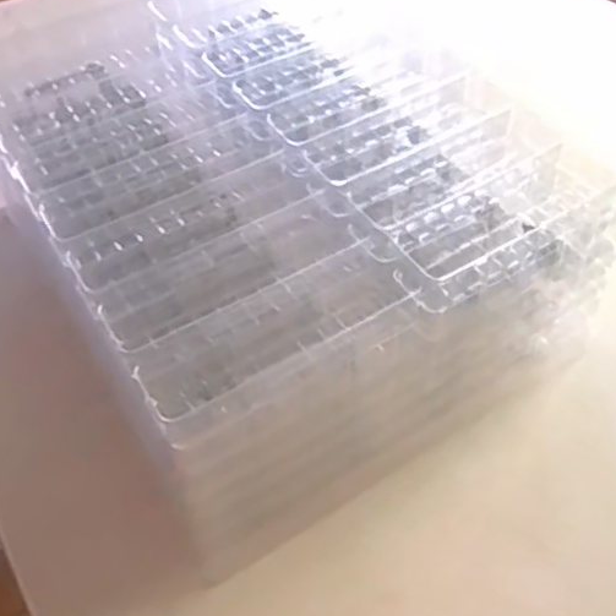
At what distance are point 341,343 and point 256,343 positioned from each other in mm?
53

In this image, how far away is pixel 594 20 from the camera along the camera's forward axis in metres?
1.068

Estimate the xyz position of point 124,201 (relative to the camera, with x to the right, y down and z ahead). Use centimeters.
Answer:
(-12.8, -7.5, 53.7)

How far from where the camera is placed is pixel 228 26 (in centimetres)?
68.7

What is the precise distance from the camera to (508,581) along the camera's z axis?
48.8cm

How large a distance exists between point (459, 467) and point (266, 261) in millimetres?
202

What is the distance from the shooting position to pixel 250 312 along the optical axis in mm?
460

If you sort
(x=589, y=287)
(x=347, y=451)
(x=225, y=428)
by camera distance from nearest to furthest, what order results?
(x=225, y=428), (x=347, y=451), (x=589, y=287)

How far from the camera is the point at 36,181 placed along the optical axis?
553 mm

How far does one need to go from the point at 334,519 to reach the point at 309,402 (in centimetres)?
11.4

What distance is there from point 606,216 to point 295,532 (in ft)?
0.977

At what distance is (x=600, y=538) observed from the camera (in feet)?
1.639

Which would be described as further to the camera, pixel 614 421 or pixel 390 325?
pixel 614 421

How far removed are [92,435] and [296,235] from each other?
0.700 feet

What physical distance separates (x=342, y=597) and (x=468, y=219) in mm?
253

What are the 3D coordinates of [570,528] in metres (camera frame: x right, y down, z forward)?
(0.177, 0.148, 0.508)

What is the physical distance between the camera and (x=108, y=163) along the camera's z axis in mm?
568

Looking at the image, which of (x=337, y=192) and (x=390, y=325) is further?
(x=337, y=192)

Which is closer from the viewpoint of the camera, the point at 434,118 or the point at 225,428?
the point at 225,428

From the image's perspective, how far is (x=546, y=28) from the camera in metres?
1.055

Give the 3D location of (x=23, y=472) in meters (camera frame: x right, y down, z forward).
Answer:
(-0.198, 0.114, 0.552)

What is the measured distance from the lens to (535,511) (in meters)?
0.520

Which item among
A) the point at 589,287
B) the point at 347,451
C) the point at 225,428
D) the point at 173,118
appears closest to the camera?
the point at 225,428
